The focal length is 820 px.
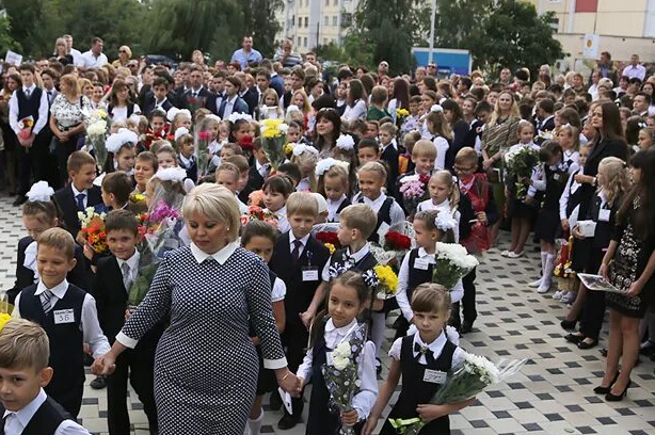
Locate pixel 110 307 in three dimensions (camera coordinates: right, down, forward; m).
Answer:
(-1.37, 0.57, 5.07)

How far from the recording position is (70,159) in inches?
259

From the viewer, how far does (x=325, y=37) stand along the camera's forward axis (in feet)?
228

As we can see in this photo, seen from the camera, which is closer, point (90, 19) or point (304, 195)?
point (304, 195)

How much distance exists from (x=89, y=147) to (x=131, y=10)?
41.9 metres

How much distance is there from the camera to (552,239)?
30.8ft

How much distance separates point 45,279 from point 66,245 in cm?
22

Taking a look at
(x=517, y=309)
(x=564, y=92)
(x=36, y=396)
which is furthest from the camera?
(x=564, y=92)

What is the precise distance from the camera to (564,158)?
9463 mm

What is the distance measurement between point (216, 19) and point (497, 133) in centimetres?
3443

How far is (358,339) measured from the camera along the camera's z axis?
4.13 meters

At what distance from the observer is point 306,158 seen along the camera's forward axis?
295 inches

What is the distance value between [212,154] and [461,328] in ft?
10.6

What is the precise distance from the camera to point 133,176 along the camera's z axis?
7323mm

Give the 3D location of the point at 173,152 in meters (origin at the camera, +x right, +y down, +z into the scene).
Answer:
(-1.42, -0.60, 7.52)

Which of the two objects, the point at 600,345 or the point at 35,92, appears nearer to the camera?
the point at 600,345

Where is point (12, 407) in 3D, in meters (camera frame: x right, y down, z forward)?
(-1.21, 0.73, 3.03)

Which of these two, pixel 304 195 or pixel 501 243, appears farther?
pixel 501 243

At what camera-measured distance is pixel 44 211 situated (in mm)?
5226

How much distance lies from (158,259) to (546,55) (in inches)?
1097

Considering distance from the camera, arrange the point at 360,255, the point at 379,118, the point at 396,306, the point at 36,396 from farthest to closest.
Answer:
the point at 379,118 > the point at 396,306 > the point at 360,255 > the point at 36,396

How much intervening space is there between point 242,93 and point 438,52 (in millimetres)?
21310

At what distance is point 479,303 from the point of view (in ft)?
28.8
